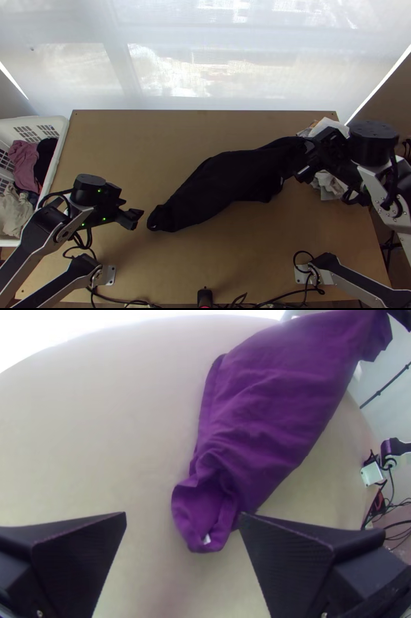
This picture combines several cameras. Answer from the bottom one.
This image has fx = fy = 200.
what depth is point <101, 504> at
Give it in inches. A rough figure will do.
Estimated at 9 inches.
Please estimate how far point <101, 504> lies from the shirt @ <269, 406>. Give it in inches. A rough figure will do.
Straight line: 10 inches.
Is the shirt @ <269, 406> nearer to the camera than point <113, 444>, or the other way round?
It's the shirt @ <269, 406>.
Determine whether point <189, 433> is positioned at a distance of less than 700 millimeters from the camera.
yep
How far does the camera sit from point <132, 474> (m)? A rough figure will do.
Close to 0.26 meters.
